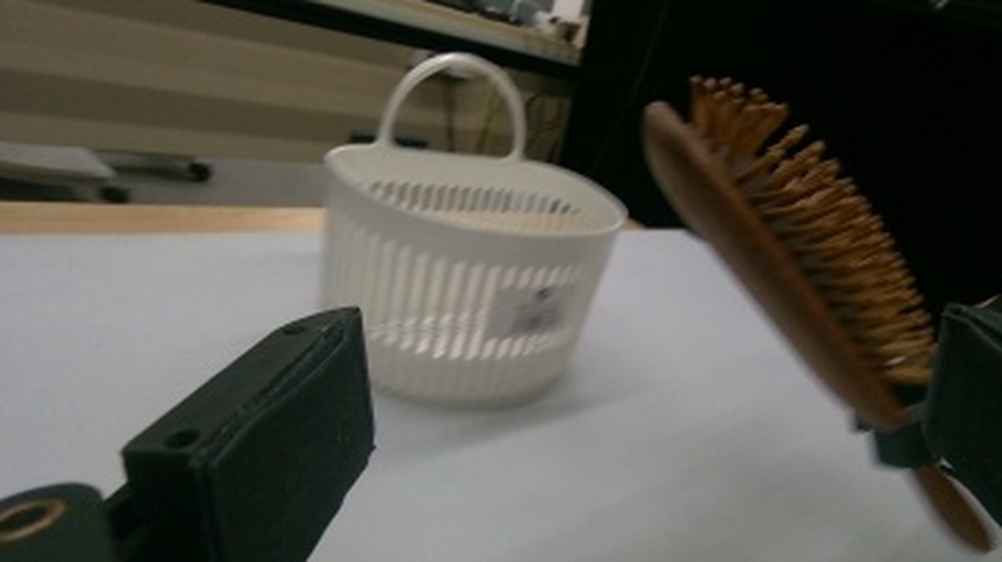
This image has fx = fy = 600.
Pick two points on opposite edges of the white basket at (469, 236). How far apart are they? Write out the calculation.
True size ≈ 16.3 cm
Edge pixels: (366, 144), (563, 369)
Size in pixels = √((563 − 366)² + (369 − 144)²) = 299 px
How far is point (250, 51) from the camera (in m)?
1.243
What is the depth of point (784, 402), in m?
0.415
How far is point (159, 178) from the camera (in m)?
1.809
